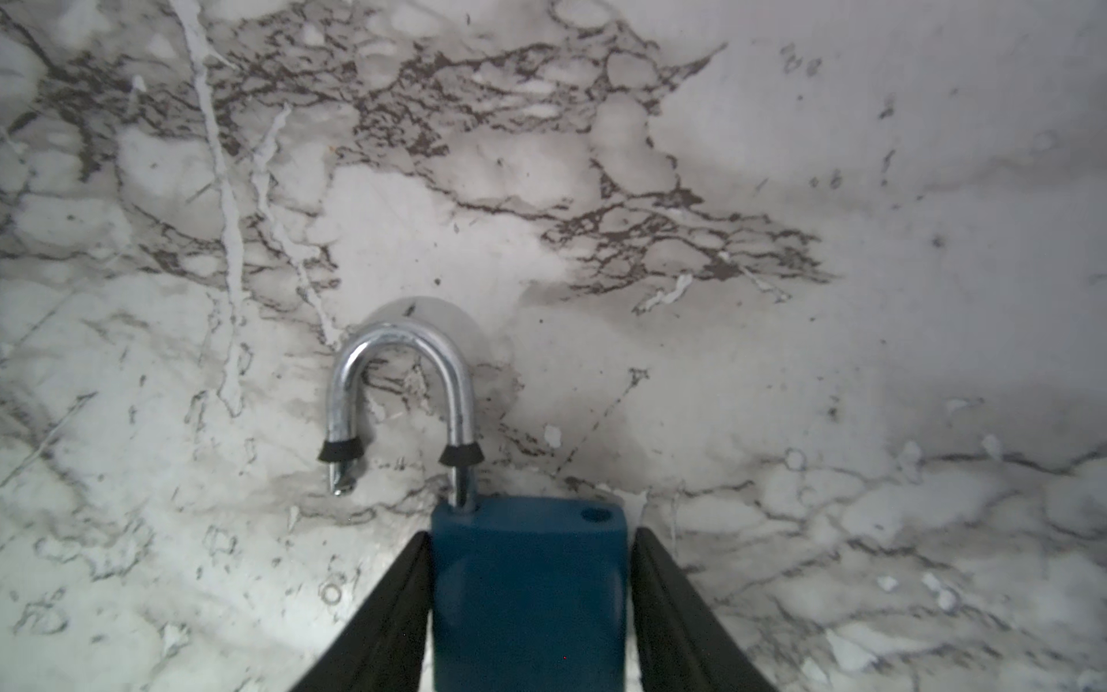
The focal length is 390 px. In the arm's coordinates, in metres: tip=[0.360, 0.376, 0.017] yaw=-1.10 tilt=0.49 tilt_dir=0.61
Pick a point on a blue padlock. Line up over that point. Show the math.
Blue padlock: pixel (526, 598)
Going straight down, the gripper lands at: (533, 552)
Gap right in the image ≈ 0.000 m
Gap up in the image ≈ -0.002 m
Image right, in the arm's axes = (cos(yaw), sin(yaw)) = (cos(-1.10), sin(-1.10)) = (0.454, -0.891)
Image up, in the arm's axes = (-sin(yaw), cos(yaw)) = (0.891, 0.454)
Move = gap right · image right + gap up · image up = 0.000 · (0.454, -0.891) + (-0.002) · (0.891, 0.454) = (-0.002, -0.001) m
New position = tip + move = (0.360, 0.376) + (-0.002, -0.001) = (0.358, 0.375) m
Distance to move = √((-0.002)² + (-0.001)²) = 0.002 m
Already lined up (within 0.02 m)? 0.002 < 0.02, so yes
